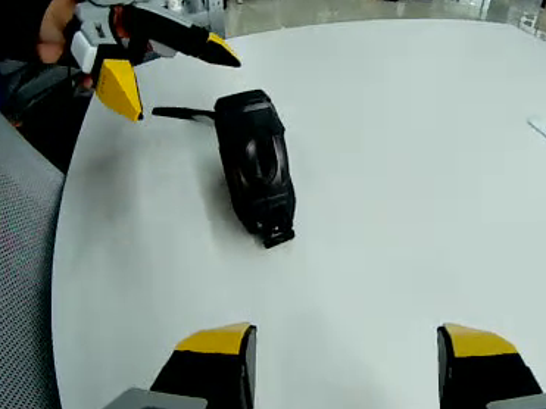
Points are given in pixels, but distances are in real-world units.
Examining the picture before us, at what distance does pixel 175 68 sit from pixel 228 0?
4.41 metres

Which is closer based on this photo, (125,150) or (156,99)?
(125,150)

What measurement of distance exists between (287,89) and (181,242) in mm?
246

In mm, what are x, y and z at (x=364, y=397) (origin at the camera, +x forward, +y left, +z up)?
(151, -47, -114)

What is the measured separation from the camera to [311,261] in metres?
0.22

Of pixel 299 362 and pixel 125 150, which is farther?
pixel 125 150

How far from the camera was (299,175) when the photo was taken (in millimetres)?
275

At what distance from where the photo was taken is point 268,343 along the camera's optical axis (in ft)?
0.60

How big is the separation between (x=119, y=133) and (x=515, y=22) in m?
5.04

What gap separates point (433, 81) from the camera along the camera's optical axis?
1.260 ft

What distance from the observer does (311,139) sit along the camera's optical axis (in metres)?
0.31

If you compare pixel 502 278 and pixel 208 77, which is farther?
pixel 208 77

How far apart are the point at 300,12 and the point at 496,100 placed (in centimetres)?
350.5

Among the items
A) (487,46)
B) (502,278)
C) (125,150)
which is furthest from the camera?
(487,46)

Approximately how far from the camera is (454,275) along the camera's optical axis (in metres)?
0.19

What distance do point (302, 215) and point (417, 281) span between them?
101 mm

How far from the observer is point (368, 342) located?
174 mm

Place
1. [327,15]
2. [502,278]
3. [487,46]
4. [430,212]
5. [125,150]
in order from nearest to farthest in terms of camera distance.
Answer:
[502,278] → [430,212] → [125,150] → [487,46] → [327,15]

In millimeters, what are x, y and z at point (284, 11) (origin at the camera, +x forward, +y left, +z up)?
(3237, -44, 2298)

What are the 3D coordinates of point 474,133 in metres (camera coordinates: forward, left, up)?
(0.299, -0.229, 0.081)

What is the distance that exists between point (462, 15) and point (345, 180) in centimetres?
443.7

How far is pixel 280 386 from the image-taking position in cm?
16.3

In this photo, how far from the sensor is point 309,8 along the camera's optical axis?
326.1 centimetres
